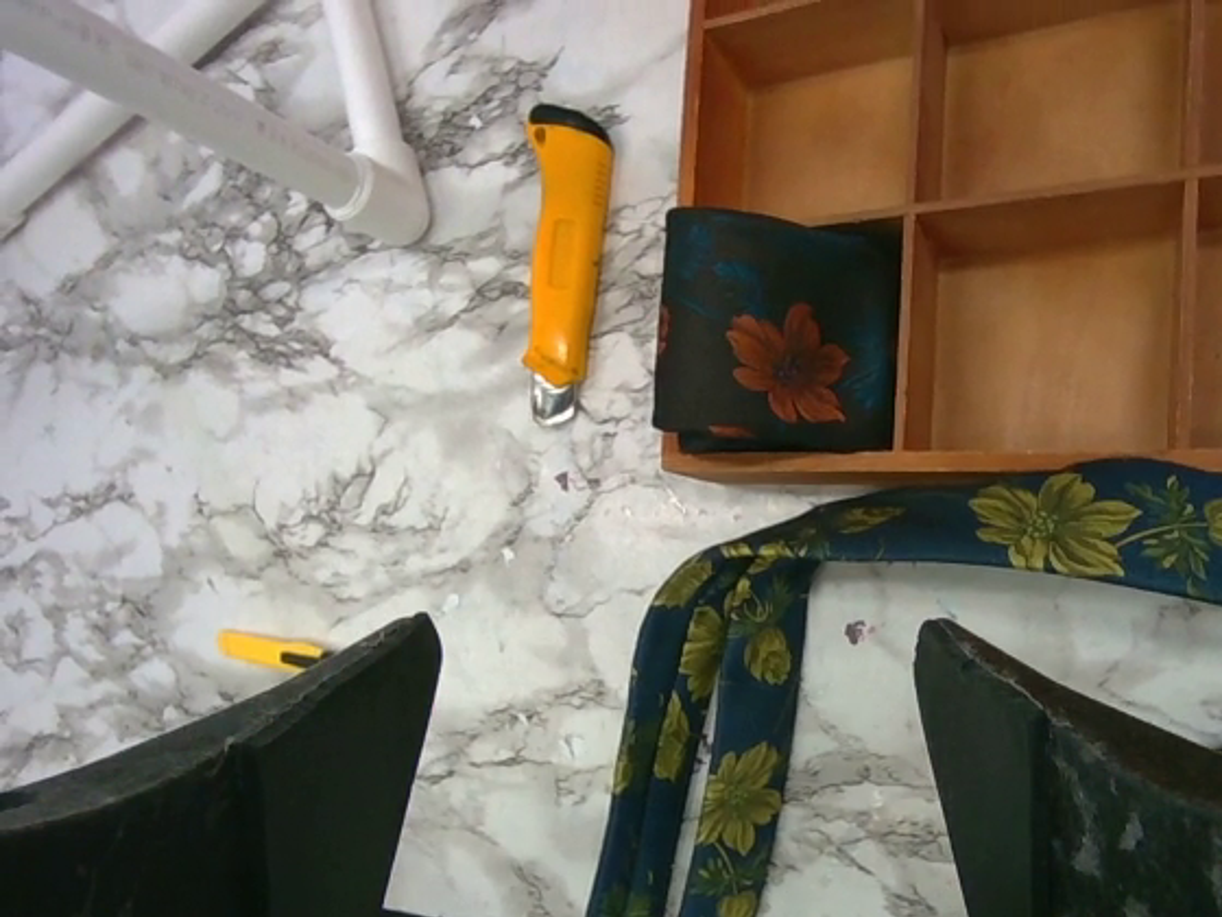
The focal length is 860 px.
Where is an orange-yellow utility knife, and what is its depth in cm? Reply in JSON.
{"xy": [574, 151], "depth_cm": 38.1}
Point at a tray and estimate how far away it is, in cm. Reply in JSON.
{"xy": [1131, 195], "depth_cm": 26.3}
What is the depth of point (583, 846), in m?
0.380
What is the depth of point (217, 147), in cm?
34.8
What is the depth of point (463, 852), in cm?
40.9
